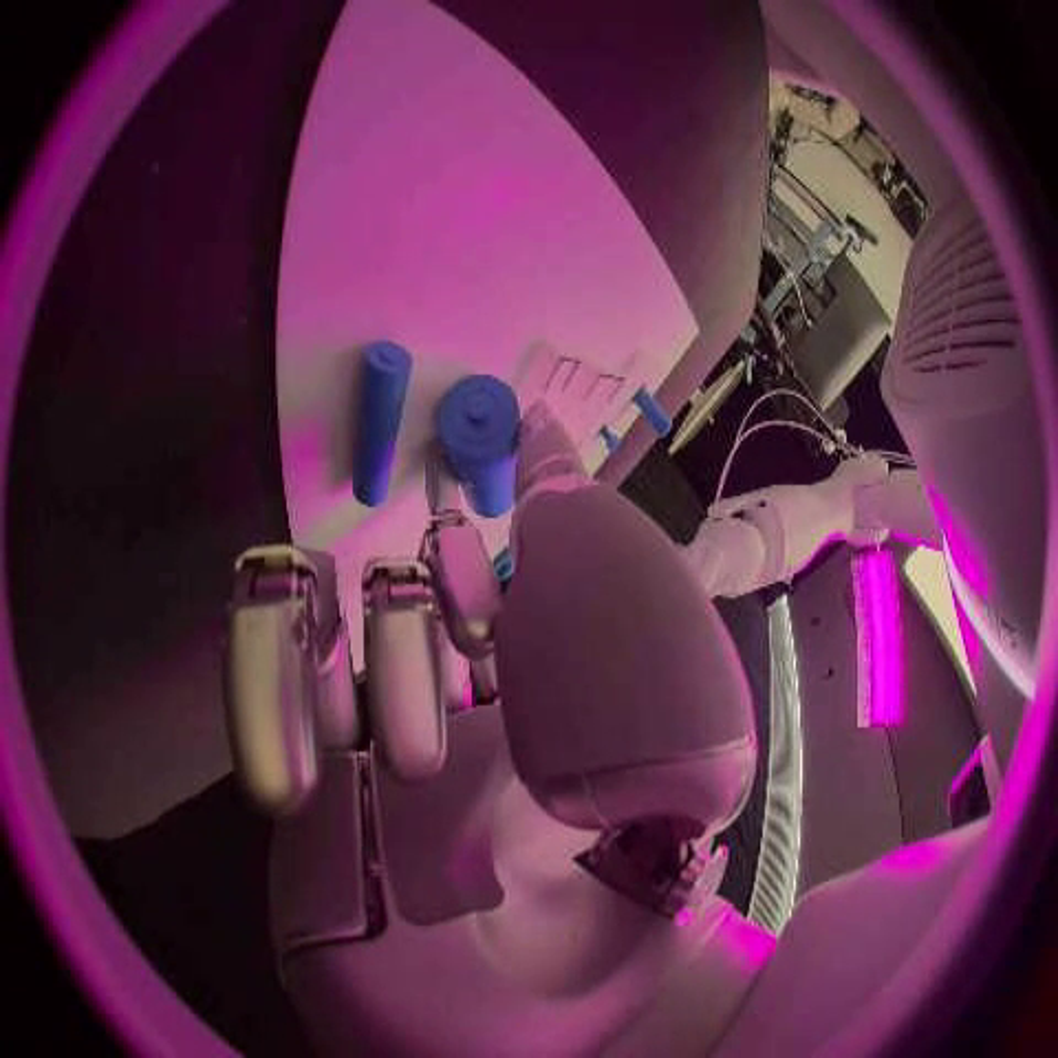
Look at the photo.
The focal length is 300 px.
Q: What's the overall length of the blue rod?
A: About 1.9 inches, I think.
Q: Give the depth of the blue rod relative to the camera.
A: Approximately 3.1 inches.
